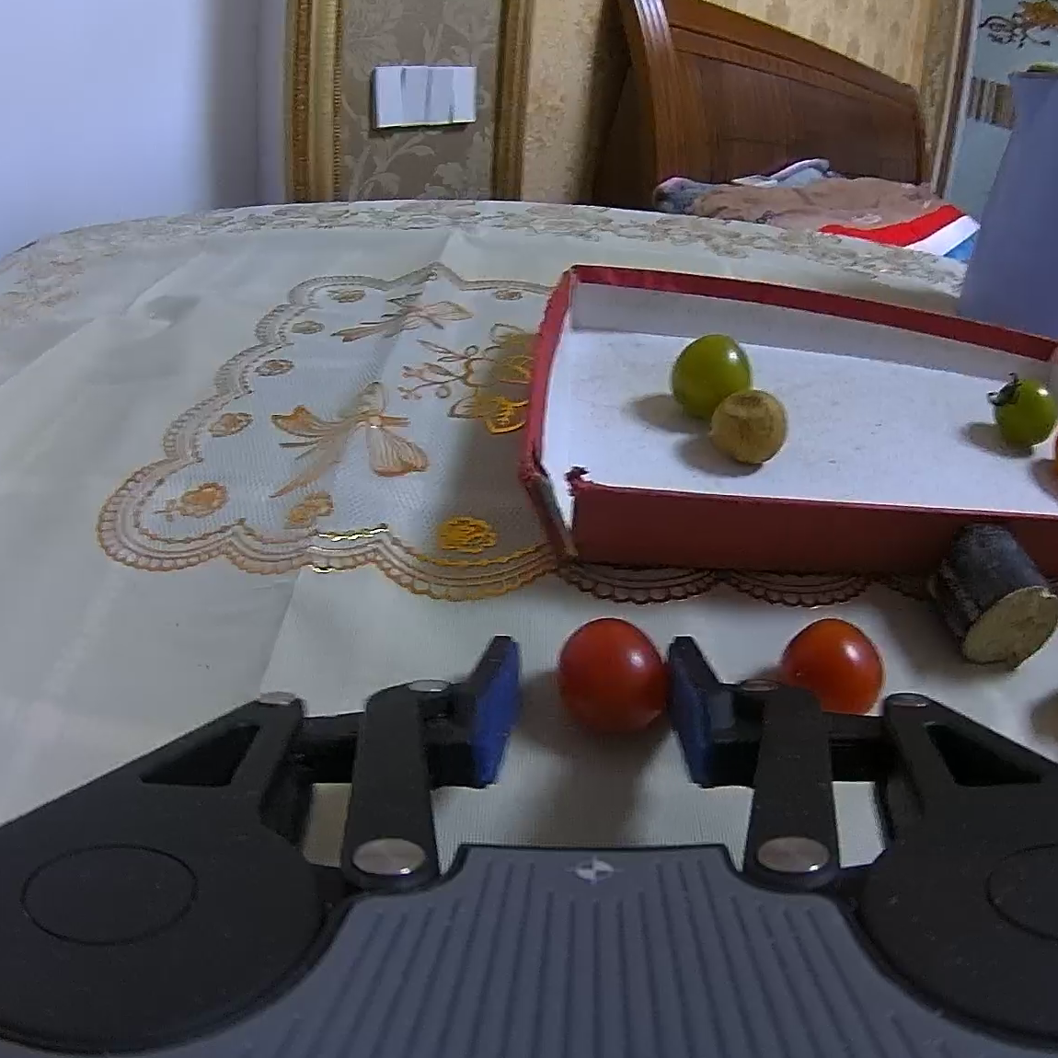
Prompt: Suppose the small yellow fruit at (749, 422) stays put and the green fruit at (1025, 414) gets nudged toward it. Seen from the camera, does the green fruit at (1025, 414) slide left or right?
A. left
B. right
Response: A.

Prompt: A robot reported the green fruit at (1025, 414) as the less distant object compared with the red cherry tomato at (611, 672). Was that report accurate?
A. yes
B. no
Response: B.

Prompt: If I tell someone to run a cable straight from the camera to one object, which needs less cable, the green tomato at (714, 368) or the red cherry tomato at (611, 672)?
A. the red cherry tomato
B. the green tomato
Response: A.

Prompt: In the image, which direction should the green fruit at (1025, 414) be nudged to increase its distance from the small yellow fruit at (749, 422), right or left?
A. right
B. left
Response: A.

